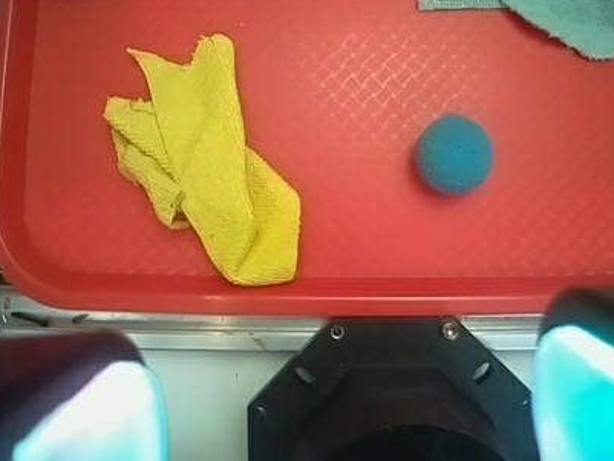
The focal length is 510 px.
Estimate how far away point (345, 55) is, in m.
0.291
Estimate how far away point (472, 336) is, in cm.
25.8
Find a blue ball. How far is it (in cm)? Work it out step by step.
Location: (453, 156)
Edges: (426, 129), (482, 184)
Apparent size = √((482 − 426)² + (184 − 129)²) = 78 px
Real size ≈ 3.9 cm
Distance from the camera = focal length × real size ÷ apparent size = 510 × 3.9 ÷ 78 = 25.5 cm
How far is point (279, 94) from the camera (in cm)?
28.7
